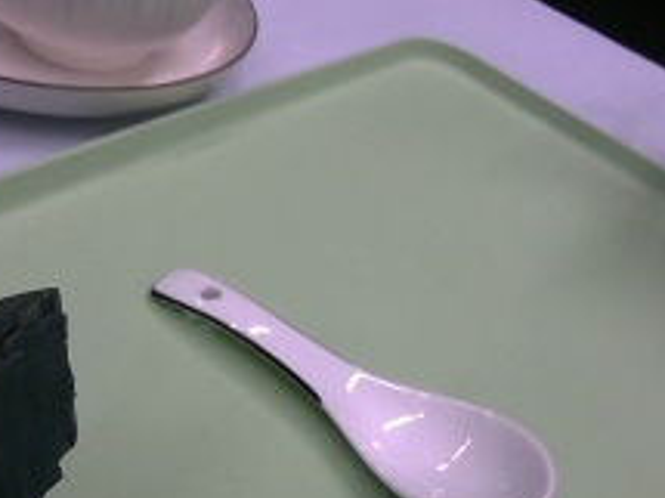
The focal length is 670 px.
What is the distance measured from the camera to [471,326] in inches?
9.89

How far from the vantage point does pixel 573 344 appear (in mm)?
259

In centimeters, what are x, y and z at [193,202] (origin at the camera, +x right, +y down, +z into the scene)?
(-5.3, -1.8, 26.1)

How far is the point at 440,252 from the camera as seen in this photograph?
28.1 centimetres

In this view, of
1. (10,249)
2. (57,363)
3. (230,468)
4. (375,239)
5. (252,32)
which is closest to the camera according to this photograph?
(57,363)

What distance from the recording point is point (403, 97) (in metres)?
0.374

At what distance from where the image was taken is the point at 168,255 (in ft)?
0.774

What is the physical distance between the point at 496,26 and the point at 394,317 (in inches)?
13.23

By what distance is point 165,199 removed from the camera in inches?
10.12

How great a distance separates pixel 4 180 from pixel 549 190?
0.817 ft

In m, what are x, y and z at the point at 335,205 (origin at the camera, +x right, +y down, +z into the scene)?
(0.001, -0.018, 0.284)

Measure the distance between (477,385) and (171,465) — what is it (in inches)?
4.25

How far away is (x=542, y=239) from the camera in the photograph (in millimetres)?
309

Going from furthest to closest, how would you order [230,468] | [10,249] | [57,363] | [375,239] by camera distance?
[375,239]
[10,249]
[230,468]
[57,363]

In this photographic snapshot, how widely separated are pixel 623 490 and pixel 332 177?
0.168 m

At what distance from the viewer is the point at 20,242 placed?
22.1 centimetres

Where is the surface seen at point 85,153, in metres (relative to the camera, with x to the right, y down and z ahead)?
(-0.090, -0.035, 0.248)

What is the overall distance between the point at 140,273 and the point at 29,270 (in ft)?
0.113

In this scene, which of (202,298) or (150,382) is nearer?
(150,382)

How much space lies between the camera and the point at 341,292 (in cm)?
24.6

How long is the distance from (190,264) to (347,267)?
0.196 ft

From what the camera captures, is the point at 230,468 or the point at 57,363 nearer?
the point at 57,363

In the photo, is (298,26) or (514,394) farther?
(298,26)
